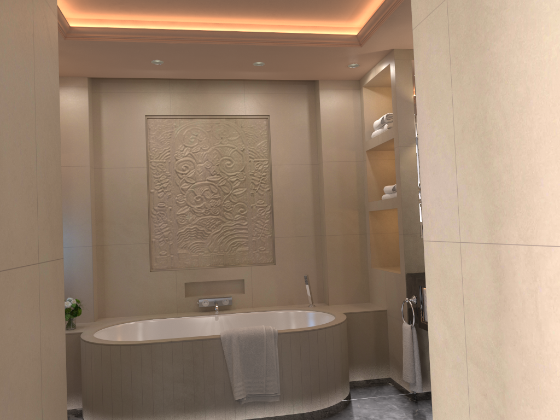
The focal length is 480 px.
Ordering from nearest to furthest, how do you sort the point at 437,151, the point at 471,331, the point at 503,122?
the point at 503,122
the point at 471,331
the point at 437,151

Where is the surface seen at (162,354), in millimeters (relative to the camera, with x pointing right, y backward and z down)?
(-739, -3040, 903)

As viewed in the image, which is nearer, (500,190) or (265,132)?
(500,190)

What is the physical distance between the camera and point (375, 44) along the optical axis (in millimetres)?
3458

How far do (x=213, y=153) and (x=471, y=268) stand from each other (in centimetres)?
328

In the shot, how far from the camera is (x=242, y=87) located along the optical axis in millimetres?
4272

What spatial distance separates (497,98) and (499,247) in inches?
13.0

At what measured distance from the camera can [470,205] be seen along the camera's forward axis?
1187mm

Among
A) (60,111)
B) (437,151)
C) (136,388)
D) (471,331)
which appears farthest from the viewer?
(60,111)

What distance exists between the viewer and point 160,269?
410 cm

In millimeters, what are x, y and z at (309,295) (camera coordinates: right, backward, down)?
(248, -4117, 727)

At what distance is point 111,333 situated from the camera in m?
3.67

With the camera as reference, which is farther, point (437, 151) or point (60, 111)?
point (60, 111)

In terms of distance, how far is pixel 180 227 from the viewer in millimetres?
4153

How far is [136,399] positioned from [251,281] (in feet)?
4.83

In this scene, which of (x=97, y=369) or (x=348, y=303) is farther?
(x=348, y=303)

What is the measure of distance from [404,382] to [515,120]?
2.97 meters

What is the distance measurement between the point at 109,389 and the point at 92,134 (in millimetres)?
2048

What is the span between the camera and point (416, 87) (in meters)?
1.44

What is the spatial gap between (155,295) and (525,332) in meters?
3.47

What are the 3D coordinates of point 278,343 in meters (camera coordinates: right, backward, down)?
(-0.01, -3.17, 0.87)

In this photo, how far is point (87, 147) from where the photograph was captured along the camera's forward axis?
12.7 feet

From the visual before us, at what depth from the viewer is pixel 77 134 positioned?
3875 millimetres
